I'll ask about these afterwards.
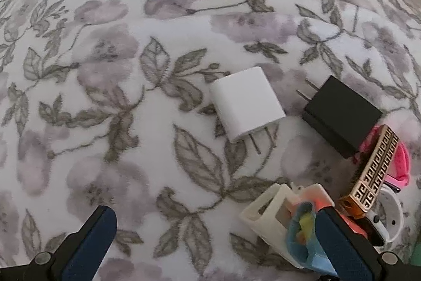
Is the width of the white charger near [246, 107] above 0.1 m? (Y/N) N
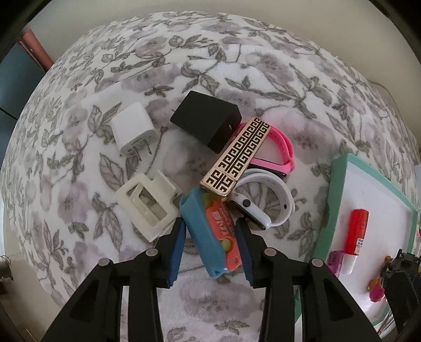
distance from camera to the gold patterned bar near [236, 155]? About 0.12 m from the camera.
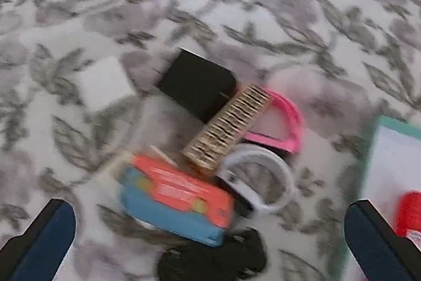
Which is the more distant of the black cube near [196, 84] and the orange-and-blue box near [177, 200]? The black cube is more distant.
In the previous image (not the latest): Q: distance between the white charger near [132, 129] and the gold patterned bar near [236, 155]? It's about 0.10 m.
